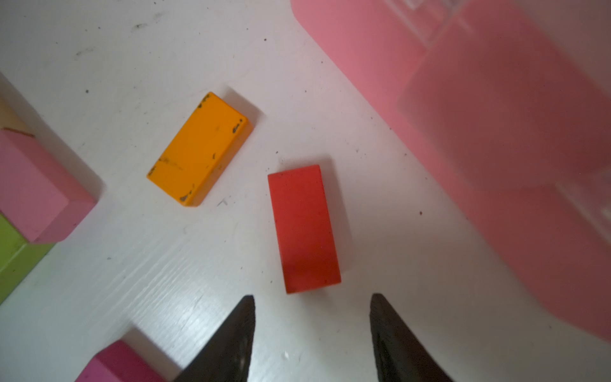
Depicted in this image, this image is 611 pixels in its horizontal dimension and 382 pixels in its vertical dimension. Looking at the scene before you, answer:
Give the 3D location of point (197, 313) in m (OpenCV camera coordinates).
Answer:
(-0.065, 0.068, 0.124)

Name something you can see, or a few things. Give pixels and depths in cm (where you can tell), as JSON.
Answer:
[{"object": "flat orange block", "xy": [200, 148], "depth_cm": 12.2}, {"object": "clear lid", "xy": [496, 116]}, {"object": "flat red block", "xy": [304, 228], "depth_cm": 11.5}]

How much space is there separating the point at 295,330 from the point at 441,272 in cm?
9.3

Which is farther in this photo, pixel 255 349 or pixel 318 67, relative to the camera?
pixel 318 67

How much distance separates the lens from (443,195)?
5.28 inches

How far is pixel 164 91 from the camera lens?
0.140 meters

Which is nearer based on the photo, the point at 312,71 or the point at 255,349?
the point at 255,349

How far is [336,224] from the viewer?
131 millimetres

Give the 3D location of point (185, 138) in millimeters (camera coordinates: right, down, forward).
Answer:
(-71, -26, 122)

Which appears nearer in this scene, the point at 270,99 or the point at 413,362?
the point at 413,362

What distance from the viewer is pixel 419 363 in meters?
0.062

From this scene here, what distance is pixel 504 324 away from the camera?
12.7 centimetres

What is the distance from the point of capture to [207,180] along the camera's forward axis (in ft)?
0.402

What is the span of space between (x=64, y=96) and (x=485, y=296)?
0.289 metres

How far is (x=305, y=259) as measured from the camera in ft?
0.369

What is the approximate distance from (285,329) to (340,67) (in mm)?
153

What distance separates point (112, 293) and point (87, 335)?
2.5 cm

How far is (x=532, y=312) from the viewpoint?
128 mm
